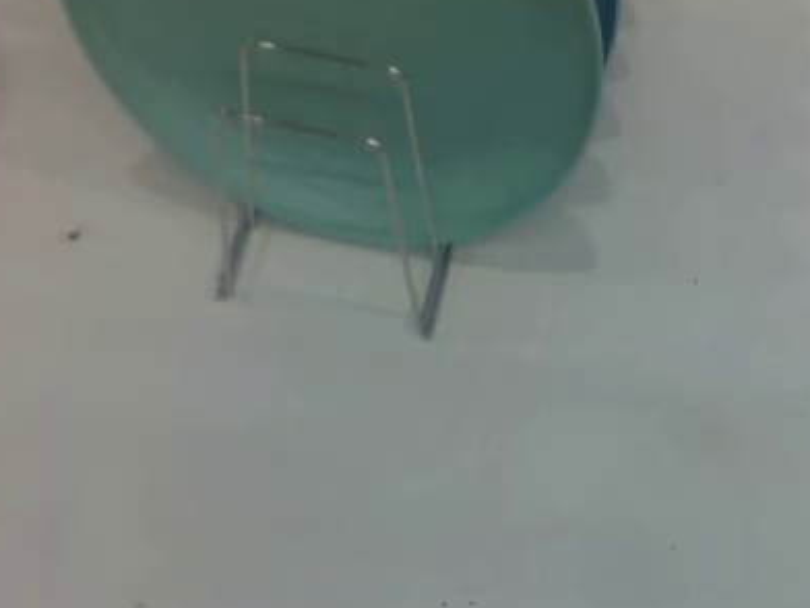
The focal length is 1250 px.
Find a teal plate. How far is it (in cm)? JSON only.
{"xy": [478, 9], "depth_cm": 44.1}
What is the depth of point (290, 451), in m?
0.48
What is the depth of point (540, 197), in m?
0.49
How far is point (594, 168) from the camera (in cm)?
56.9
